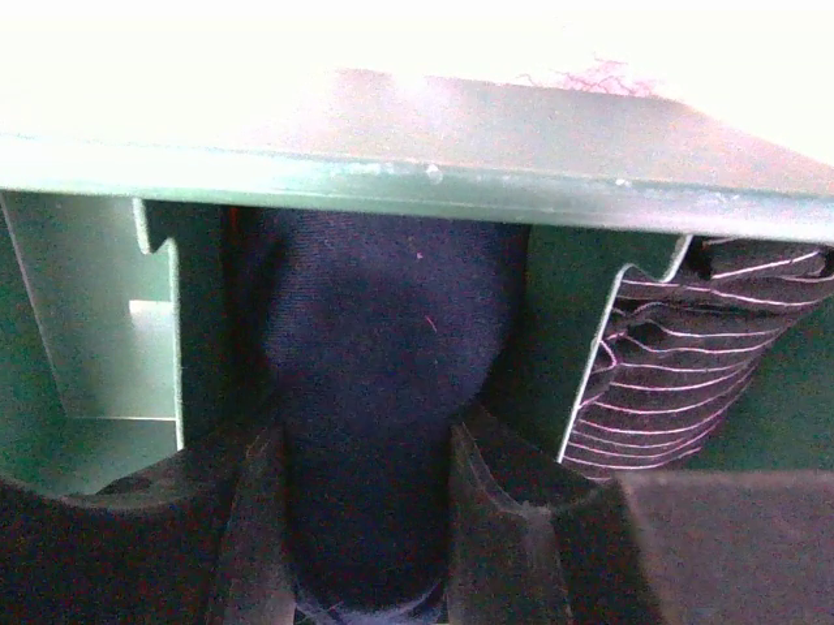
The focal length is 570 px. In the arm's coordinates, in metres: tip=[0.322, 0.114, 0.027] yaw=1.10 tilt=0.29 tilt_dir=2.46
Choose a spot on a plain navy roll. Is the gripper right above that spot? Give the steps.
Plain navy roll: at (379, 296)
Spot straight below the gripper: (374, 380)
Gap right in the picture ≈ 0.001 m
Gap up in the picture ≈ 0.049 m
Picture right, in the arm's axes = (cos(yaw), sin(yaw)) = (cos(1.10), sin(1.10)) = (0.454, 0.891)
Picture up, in the arm's axes = (-sin(yaw), cos(yaw)) = (-0.891, 0.454)
Move = gap right × picture right + gap up × picture up = 0.001 × (0.454, 0.891) + 0.049 × (-0.891, 0.454) = (-0.043, 0.023) m
Target = tip + move = (0.322, 0.114) + (-0.043, 0.023) = (0.279, 0.137) m
Distance to move = √((-0.043)² + 0.023²) = 0.049 m
Lined up (within 0.02 m)? 0.049 ≥ 0.02, so no
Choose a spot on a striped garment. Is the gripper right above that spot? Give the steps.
Striped garment: at (695, 326)
Spot straight below the gripper: (374, 380)
Gap right in the picture ≈ 0.056 m
Gap up in the picture ≈ 0.042 m
Picture right, in the arm's axes = (cos(yaw), sin(yaw)) = (cos(1.10), sin(1.10)) = (0.454, 0.891)
Picture up, in the arm's axes = (-sin(yaw), cos(yaw)) = (-0.891, 0.454)
Move = gap right × picture right + gap up × picture up = 0.056 × (0.454, 0.891) + 0.042 × (-0.891, 0.454) = (-0.012, 0.069) m
Target = tip + move = (0.322, 0.114) + (-0.012, 0.069) = (0.310, 0.183) m
Distance to move = √((-0.012)² + 0.069²) = 0.070 m
Lined up (within 0.02 m)? 0.070 ≥ 0.02, so no
